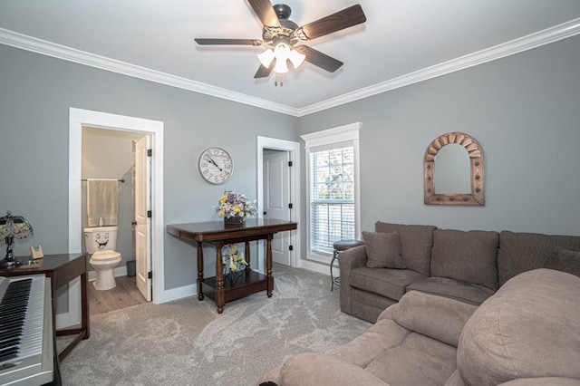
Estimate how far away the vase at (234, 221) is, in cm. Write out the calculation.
Edge pixels: (223, 221), (245, 221)
Real size ≈ 26.0 cm
Size in pixels = 245 - 223 = 22 px
Focal length ≈ 290 px
Depth = focal length · real size / size in pixels = 290 · 26.0 / 22 = 342.7 cm
